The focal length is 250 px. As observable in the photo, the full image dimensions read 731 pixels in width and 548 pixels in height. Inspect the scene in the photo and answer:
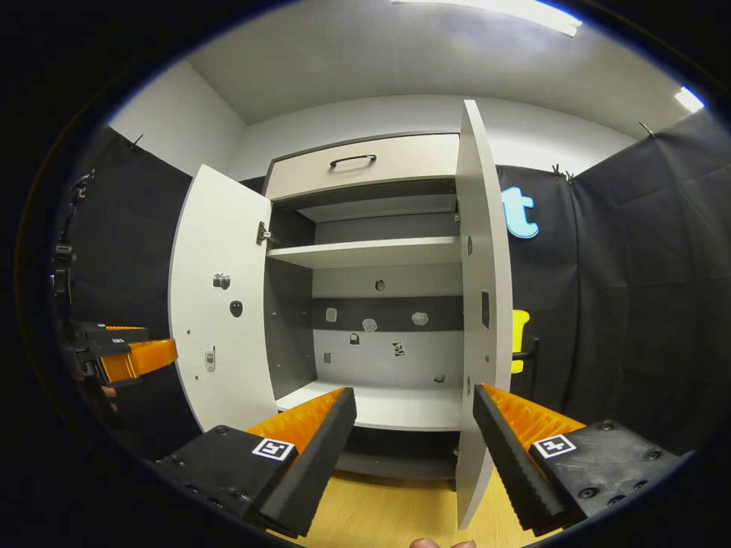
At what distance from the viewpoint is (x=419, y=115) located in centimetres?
61.0

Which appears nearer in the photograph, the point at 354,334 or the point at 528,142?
the point at 354,334

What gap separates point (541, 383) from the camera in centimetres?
32.0

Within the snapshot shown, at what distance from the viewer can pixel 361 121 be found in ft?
2.135

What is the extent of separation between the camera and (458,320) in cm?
28.9

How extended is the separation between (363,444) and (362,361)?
0.132 m

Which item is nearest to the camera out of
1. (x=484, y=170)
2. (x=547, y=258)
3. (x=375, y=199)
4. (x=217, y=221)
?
(x=484, y=170)

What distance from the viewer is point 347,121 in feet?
2.176

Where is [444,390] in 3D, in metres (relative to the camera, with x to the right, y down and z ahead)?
(0.092, 0.167, 0.262)

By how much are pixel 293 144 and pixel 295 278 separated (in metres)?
0.639

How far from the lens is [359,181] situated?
21.7 centimetres

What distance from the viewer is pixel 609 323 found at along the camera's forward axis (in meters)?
0.246

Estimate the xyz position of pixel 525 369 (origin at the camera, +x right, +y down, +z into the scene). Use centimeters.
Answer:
(27.5, 19.6, 33.5)

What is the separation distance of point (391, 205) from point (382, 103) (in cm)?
68.7

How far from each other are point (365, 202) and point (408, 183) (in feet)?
0.229

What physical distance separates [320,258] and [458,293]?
0.581 ft

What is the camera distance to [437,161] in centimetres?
20.0

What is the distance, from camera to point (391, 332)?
1.020 feet

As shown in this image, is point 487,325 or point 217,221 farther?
point 217,221

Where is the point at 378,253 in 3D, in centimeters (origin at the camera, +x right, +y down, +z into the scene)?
(1.3, -2.3, 25.0)

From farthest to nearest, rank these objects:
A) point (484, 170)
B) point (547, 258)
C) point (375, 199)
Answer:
point (547, 258)
point (375, 199)
point (484, 170)

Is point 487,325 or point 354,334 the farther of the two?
point 354,334

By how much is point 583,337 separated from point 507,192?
364 mm
